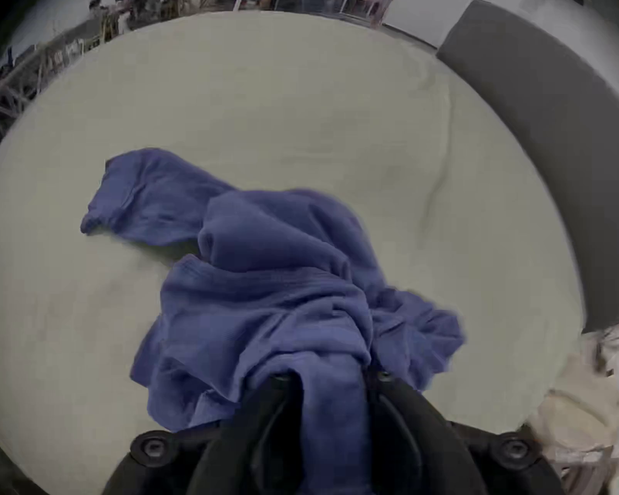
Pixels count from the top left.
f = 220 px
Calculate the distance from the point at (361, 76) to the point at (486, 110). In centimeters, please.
roughly 59 cm
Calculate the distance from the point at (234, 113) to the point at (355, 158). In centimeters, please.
roughly 15 cm
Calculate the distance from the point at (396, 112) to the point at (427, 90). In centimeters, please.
roughly 23 cm
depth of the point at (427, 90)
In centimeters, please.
roughly 38 cm
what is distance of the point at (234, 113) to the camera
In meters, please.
roughly 0.21 m
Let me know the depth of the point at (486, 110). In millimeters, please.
roughly 509 mm
